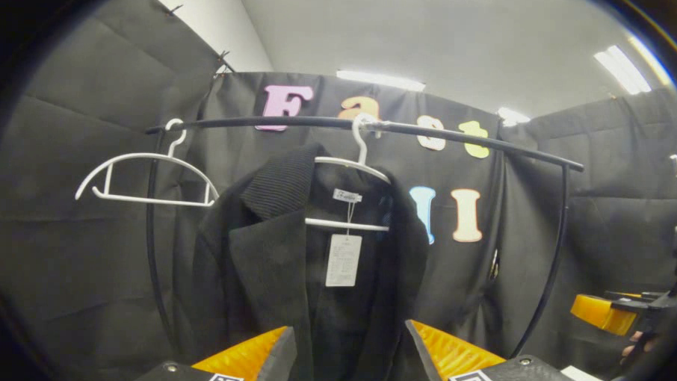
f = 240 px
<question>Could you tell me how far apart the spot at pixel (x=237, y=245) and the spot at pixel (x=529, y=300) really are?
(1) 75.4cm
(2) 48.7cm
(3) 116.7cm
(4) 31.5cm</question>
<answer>3</answer>
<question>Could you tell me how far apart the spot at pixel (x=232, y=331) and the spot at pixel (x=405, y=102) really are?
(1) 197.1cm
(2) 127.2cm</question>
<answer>2</answer>
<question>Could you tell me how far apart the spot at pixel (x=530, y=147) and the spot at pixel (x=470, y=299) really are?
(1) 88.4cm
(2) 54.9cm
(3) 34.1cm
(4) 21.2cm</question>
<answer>1</answer>
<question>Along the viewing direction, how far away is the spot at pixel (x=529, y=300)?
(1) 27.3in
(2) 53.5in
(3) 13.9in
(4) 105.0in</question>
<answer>1</answer>
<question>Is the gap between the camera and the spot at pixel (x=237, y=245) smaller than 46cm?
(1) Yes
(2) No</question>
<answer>1</answer>
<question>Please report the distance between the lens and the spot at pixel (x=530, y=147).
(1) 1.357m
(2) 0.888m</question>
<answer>2</answer>
